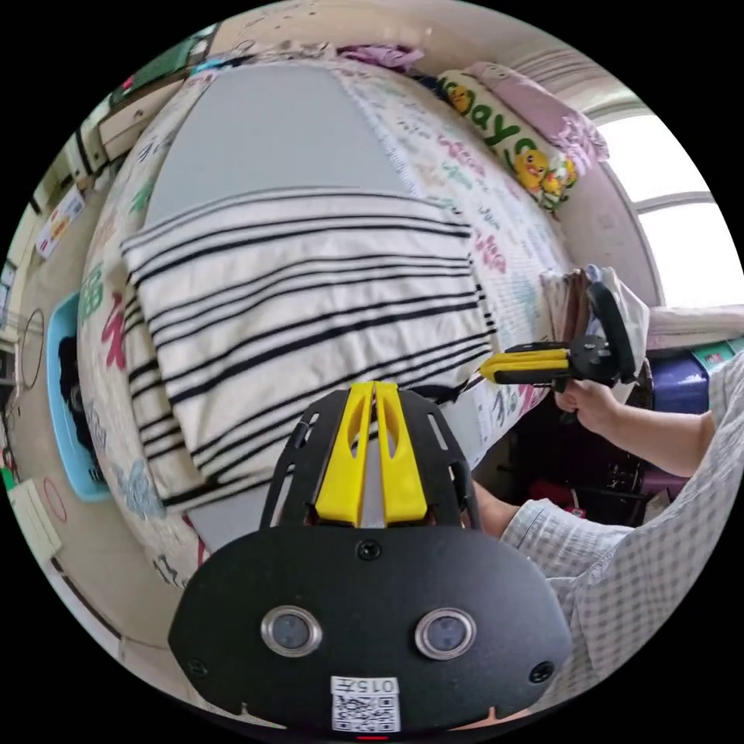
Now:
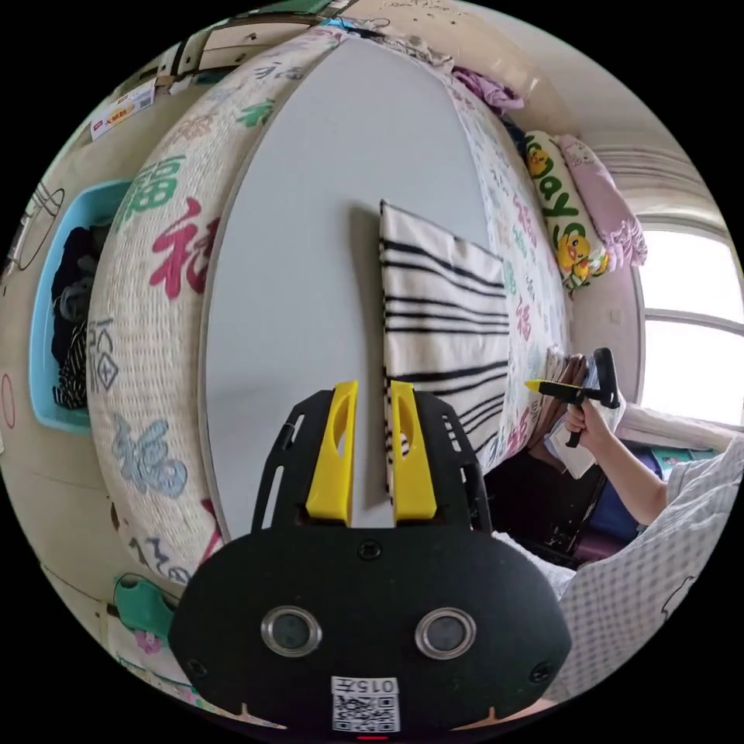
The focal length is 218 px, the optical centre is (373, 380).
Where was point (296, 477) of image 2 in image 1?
on the gripper
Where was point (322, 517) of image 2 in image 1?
on the gripper
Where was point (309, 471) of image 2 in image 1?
on the gripper
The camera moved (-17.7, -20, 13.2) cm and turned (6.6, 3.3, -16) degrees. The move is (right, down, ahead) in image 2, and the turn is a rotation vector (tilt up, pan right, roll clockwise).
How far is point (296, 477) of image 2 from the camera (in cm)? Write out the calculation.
Match in image 1: it moves with the camera, so can't triangulate
Depth ≈ 7.0 cm
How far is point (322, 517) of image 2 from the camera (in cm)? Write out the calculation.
Match in image 1: it moves with the camera, so can't triangulate
Depth ≈ 6.0 cm
